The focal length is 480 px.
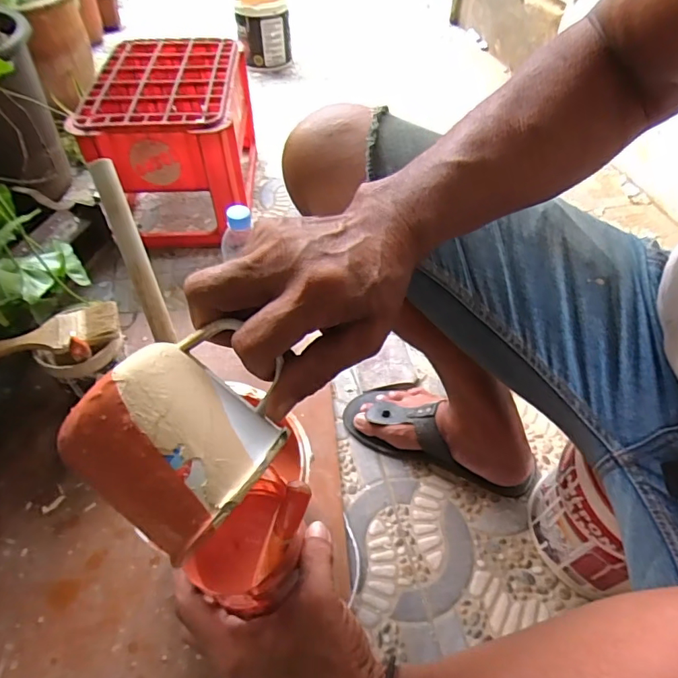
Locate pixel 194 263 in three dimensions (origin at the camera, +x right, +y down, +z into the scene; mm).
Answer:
(-290, -152, 957)

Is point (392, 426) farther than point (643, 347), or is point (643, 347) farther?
point (392, 426)

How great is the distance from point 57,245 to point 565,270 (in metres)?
0.756

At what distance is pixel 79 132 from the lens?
0.804 m

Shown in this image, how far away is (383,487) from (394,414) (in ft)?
0.339

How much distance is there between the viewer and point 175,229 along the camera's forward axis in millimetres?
1011

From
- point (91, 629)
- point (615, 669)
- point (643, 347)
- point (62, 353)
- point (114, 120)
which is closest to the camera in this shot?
point (615, 669)

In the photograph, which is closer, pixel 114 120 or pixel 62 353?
pixel 62 353

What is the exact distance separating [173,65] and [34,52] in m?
0.372

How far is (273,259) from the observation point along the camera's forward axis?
239 mm

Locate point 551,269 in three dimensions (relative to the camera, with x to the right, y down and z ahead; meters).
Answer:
(0.185, -0.061, 0.417)

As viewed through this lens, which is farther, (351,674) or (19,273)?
(19,273)

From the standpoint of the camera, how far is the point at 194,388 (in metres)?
0.235

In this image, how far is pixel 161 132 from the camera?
2.655 ft

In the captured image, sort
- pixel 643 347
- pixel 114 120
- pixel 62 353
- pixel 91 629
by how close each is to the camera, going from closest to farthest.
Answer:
pixel 643 347 → pixel 91 629 → pixel 62 353 → pixel 114 120

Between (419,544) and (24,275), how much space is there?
649mm

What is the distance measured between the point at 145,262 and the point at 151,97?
0.557 meters

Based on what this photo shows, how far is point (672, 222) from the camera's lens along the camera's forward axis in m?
1.032

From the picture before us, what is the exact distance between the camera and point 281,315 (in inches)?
9.06

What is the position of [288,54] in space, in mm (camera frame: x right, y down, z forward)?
(-164, -924, 1554)

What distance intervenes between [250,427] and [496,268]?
0.284 meters

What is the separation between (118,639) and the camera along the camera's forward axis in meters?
0.541

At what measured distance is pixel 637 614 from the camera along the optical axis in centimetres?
24.7
